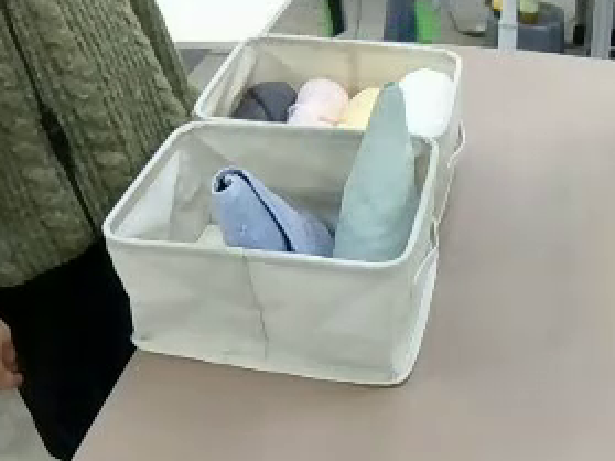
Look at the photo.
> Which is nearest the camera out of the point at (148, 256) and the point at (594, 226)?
The point at (148, 256).
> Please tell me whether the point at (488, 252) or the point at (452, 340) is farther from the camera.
The point at (488, 252).
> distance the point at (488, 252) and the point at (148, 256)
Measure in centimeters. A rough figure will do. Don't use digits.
Forty-one centimetres.
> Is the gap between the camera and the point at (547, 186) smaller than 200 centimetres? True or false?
True.
